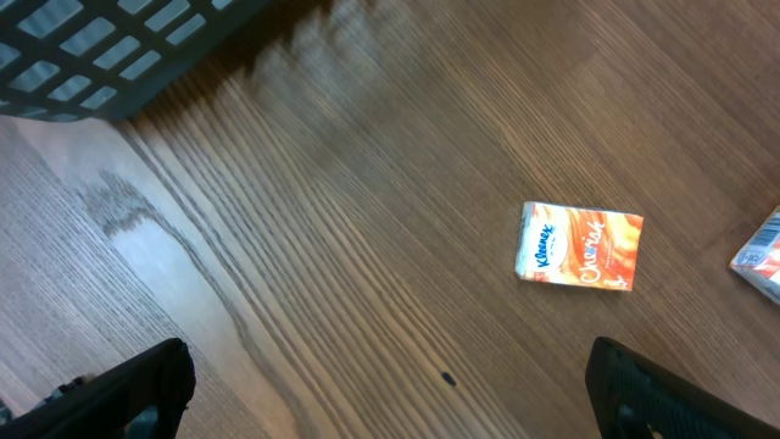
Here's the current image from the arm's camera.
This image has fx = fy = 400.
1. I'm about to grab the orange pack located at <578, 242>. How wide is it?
1.9 inches
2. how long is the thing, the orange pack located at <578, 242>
2.9 inches
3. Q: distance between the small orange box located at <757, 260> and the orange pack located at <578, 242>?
4.9 inches
